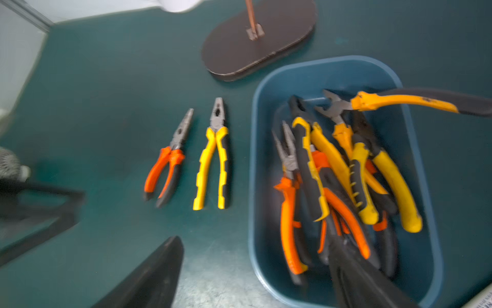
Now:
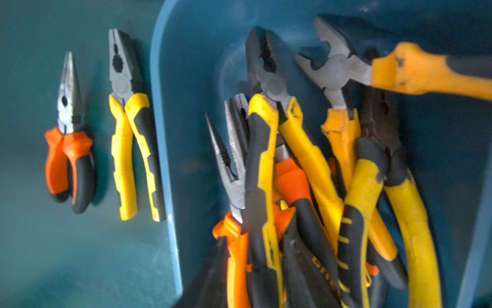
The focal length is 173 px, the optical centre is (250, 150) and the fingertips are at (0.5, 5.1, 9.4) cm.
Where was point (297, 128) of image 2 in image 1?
[319, 133]
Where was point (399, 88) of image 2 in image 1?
[363, 106]
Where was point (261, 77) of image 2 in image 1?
[298, 112]
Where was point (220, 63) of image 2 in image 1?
[274, 111]
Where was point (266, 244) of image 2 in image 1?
[310, 168]
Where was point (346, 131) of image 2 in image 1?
[345, 132]
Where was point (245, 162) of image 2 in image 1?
[294, 145]
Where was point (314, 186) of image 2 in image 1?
[331, 163]
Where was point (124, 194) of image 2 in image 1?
[201, 188]
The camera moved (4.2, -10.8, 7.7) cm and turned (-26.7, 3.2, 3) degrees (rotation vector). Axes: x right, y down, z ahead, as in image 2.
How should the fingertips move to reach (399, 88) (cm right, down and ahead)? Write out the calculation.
In image 1: (363, 106)
Lens distortion: small
With the camera's turn undone = (363, 106) rotated by (26.7, -3.2, -3) degrees = (374, -4)
Shift in y = -4 - 88 = -92 px
Pixels from centre = -4 - 150 = -154 px
Depth = (focal length · move down - pixels from centre · move ahead) / shift = (173 · (-10.8) - (-154) · 7.7) / (-92) = (-1868.4 - (-1185.8)) / (-92) = -682.6 / (-92) = 7.4 cm
Right of the camera ≈ 6.4 cm
Down from the camera ≈ -2.5 cm
From the fingertips = (right, down, depth) - fingertips = (6.4, -2.5, 7.4) - (0.5, 5.1, 9.4) = (5.9, -7.6, -2.0) cm
Between the fingers? no
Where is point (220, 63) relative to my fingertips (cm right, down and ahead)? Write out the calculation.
In image 1: (274, 111)
Lens distortion: small
With the camera's turn undone = (274, 111) rotated by (26.7, -3.2, -3) degrees = (264, 7)
Shift in y = 7 - 63 = -56 px
Pixels from centre = 7 - 150 = -143 px
Depth = (focal length · move down - pixels from centre · move ahead) / shift = (173 · (-10.8) - (-143) · 7.7) / (-56) = (-1868.4 - (-1101.1)) / (-56) = -767.3 / (-56) = 13.7 cm
Right of the camera ≈ -2.4 cm
Down from the camera ≈ -6.5 cm
From the fingertips = (right, down, depth) - fingertips = (-2.4, -6.5, 13.7) - (0.5, 5.1, 9.4) = (-2.9, -11.6, 4.3) cm
Between the fingers? no
